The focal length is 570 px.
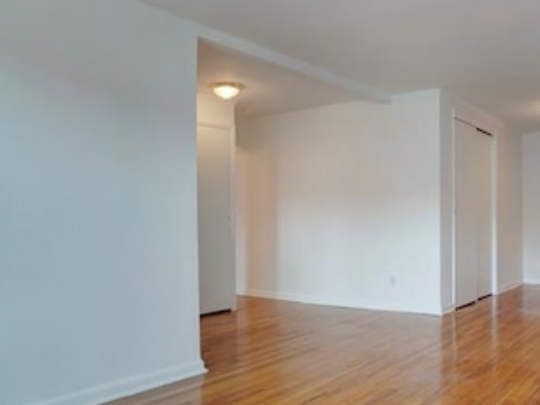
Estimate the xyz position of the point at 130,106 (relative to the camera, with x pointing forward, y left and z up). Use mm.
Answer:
(3600, 828, 583)

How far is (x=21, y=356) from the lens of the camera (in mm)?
3055

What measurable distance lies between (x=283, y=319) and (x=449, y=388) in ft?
8.89

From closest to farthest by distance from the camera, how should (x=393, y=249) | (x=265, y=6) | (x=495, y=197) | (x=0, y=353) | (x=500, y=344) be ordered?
(x=0, y=353) < (x=265, y=6) < (x=500, y=344) < (x=393, y=249) < (x=495, y=197)

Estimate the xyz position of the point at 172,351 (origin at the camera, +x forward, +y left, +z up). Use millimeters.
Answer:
(3794, 618, -972)

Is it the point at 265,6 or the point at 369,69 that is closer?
the point at 265,6

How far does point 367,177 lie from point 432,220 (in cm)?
95

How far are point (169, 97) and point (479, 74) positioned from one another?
9.71 ft

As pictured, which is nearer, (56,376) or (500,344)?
(56,376)

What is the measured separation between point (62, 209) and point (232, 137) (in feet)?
12.1

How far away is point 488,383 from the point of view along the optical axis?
3431 mm

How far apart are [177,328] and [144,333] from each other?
26cm

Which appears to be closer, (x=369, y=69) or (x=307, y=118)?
(x=369, y=69)

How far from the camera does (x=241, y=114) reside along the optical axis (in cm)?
735

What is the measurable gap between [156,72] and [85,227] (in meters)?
1.10

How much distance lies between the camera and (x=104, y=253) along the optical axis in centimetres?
343

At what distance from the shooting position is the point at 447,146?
19.9 ft

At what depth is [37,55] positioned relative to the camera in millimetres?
3178

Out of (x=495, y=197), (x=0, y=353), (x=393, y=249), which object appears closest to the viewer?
(x=0, y=353)

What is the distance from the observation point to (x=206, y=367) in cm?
410

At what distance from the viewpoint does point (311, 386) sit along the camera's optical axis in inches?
139

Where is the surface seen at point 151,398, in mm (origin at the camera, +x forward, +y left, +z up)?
(3420, 678, -1151)

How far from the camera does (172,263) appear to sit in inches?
150
